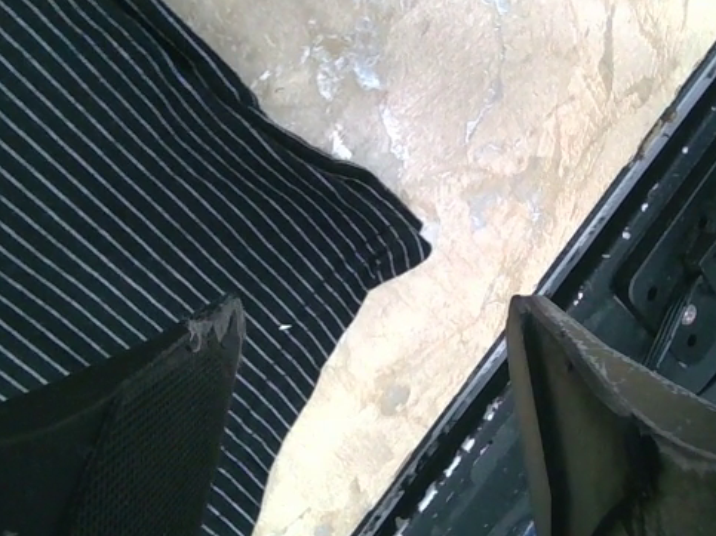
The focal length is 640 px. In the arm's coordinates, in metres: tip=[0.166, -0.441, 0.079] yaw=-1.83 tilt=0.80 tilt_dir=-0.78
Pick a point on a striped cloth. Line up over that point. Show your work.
Striped cloth: at (52, 187)
Where the gripper would land: (307, 253)
Error right in the image ≈ -0.069 m
Error up in the image ≈ 0.024 m
Image right, in the arm's axes = (cos(yaw), sin(yaw)) = (cos(-1.83), sin(-1.83)) = (-0.256, -0.967)
Image up, in the arm's axes = (-sin(yaw), cos(yaw)) = (0.967, -0.256)
Move = error right * image right + error up * image up = -0.069 * (-0.256, -0.967) + 0.024 * (0.967, -0.256) = (0.041, 0.061) m
Goal = tip + move = (0.166, -0.441) + (0.041, 0.061) = (0.207, -0.380) m
Distance to move = sqrt(0.041^2 + 0.061^2) = 0.073 m
Lined up to begin with (within 0.02 m)? 0.073 >= 0.02, so no
